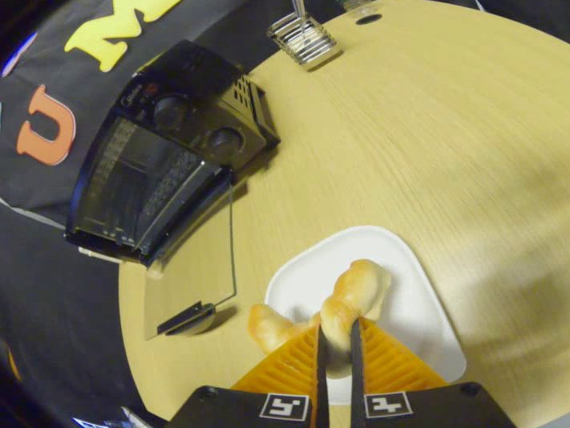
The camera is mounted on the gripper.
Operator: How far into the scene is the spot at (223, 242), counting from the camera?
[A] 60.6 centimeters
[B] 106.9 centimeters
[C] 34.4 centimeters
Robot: C
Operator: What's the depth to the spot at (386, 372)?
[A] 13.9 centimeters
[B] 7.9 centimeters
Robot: B
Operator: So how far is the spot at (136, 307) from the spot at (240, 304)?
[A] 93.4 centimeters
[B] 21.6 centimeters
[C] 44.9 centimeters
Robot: C
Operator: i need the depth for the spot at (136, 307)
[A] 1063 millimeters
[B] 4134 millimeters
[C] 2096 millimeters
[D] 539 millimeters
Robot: D
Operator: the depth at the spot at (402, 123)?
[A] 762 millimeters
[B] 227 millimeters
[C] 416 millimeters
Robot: B
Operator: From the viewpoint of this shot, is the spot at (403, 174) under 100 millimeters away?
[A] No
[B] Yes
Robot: A
